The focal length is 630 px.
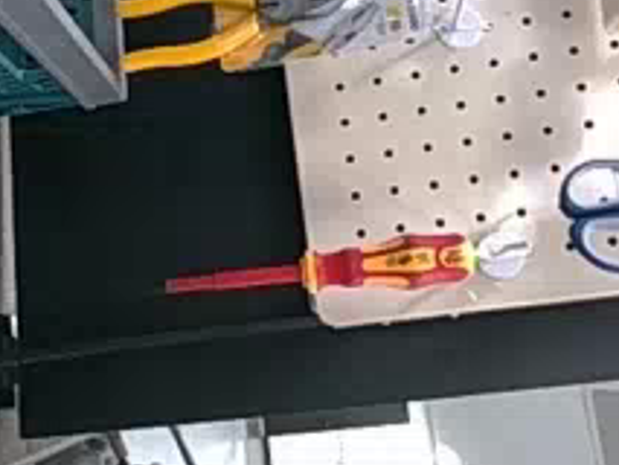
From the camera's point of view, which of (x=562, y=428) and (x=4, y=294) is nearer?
(x=4, y=294)

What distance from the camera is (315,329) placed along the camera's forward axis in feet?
1.654

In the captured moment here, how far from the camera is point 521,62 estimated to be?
50.4 cm

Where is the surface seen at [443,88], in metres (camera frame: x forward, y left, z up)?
(0.501, -0.099, 0.109)

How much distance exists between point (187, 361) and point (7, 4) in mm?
308

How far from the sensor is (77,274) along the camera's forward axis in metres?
0.528

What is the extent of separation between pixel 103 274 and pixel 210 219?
0.345 feet

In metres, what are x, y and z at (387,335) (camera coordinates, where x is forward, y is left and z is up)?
(0.500, -0.059, -0.080)

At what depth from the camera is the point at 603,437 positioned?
12.049 feet

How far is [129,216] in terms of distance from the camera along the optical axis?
53.5cm

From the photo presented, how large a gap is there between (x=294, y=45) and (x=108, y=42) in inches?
5.22

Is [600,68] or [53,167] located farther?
[53,167]

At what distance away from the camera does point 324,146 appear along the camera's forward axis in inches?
19.43

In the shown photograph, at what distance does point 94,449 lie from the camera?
1.255 m

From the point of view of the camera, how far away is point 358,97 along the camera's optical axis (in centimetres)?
50.0

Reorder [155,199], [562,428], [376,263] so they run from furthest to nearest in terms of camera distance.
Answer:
[562,428]
[155,199]
[376,263]

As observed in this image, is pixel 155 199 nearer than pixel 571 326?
No

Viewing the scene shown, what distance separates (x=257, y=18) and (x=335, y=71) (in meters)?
0.104

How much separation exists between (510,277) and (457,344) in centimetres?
6.6

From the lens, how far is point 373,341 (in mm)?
500

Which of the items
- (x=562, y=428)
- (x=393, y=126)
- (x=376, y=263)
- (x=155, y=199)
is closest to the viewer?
(x=376, y=263)

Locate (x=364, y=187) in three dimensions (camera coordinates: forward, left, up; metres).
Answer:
(0.488, -0.039, 0.034)

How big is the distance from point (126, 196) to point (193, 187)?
6.0cm
